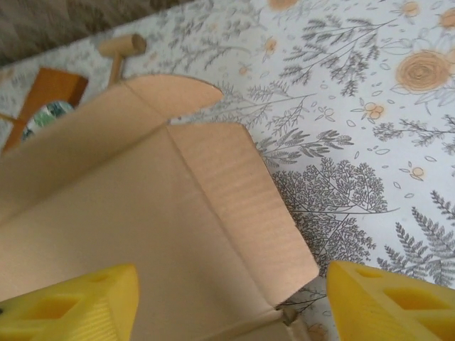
Is the cardboard at (x=112, y=186) on the left or right of the gripper as seen in the photo?
Left
Report the depth value at the cardboard at (x=112, y=186). A rough figure will do.
Around 185mm
fingers to the small wooden mallet at (x=119, y=47) how far
A rough figure will do.
Around 409mm
